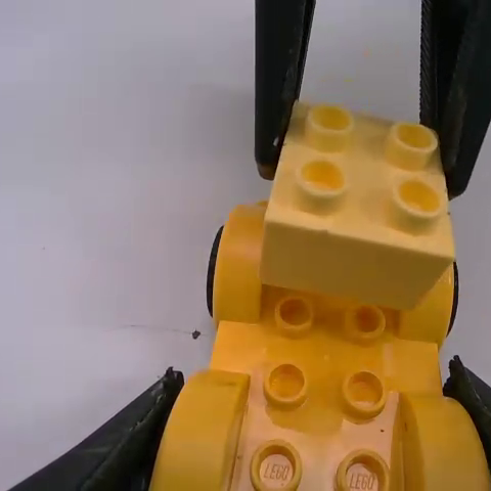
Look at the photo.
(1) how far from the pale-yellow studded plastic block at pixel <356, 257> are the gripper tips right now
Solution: ~42 millimetres
